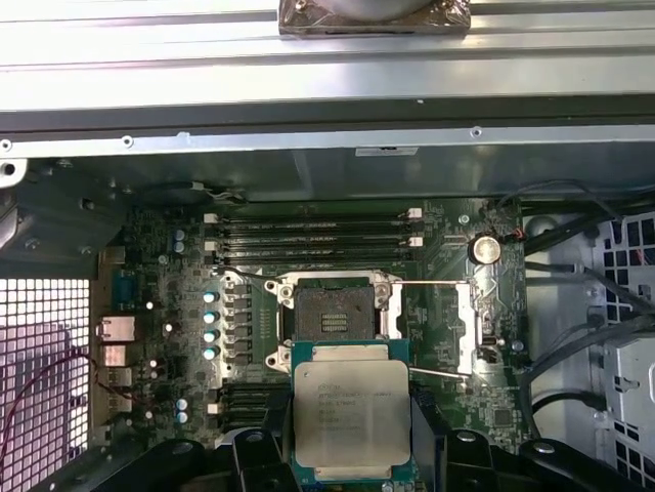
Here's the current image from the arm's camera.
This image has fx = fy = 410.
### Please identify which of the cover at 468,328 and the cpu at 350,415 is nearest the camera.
cpu

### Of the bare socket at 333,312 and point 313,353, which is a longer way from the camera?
bare socket at 333,312

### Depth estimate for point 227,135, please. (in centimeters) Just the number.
16.0

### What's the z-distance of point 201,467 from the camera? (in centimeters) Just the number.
10.3

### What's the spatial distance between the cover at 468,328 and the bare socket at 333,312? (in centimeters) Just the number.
9.9

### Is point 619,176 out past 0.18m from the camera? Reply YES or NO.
YES.

